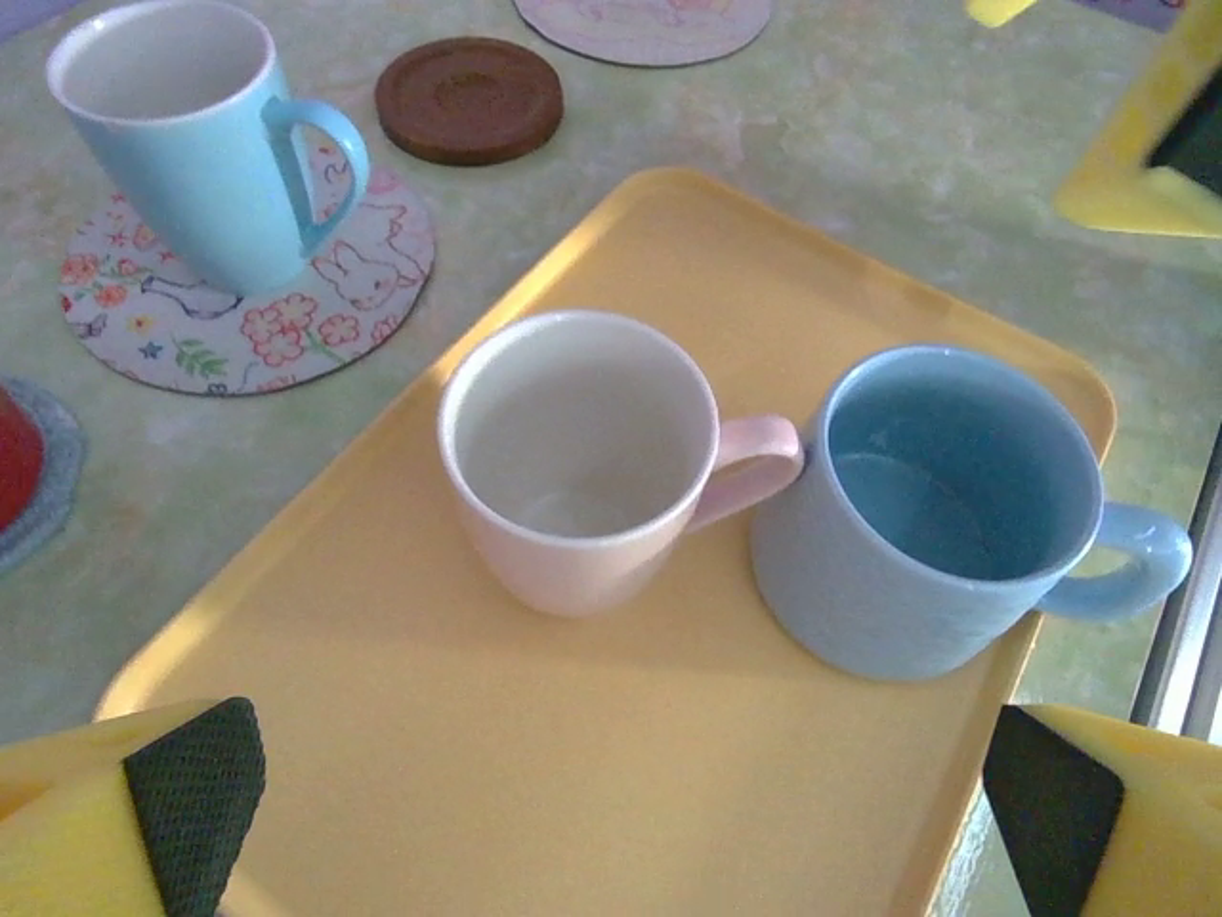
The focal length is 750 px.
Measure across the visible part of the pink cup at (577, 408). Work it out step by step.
True size ≈ 8.3 cm
Edge pixels: (516, 323), (675, 543)
Size in pixels = sqrt((675 - 516)^2 + (543 - 323)^2) = 271 px
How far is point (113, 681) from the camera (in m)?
0.259
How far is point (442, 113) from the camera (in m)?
0.432
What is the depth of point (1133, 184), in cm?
16.1
